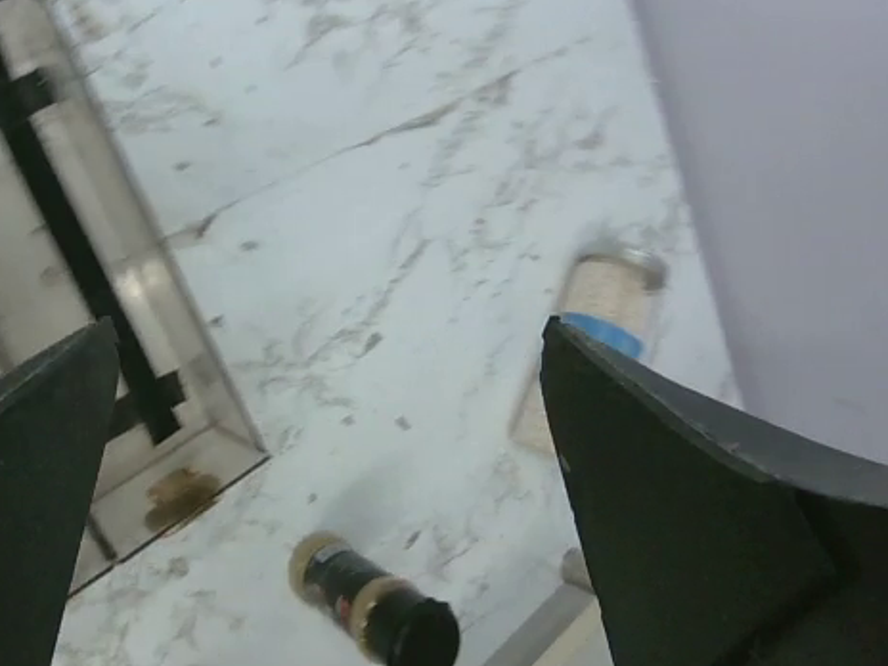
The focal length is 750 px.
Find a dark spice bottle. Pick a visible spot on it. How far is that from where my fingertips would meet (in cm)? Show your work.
Where the fingertips would meet: pixel (327, 341), depth ~ 14.9 cm
Dark spice bottle: pixel (402, 628), depth ~ 33.6 cm
Forward = object depth - fingertip depth = 33.6 - 14.9 = 18.7 cm
Right of the fingertips ~ 3.2 cm
Down from the fingertips ~ 15.6 cm
Distance = sqrt(forward**2 + right**2 + down**2) = sqrt(18.7**2 + 3.2**2 + 15.6**2) = 24.6 cm
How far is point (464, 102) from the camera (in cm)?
48.9
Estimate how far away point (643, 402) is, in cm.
10.0
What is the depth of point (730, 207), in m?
0.595
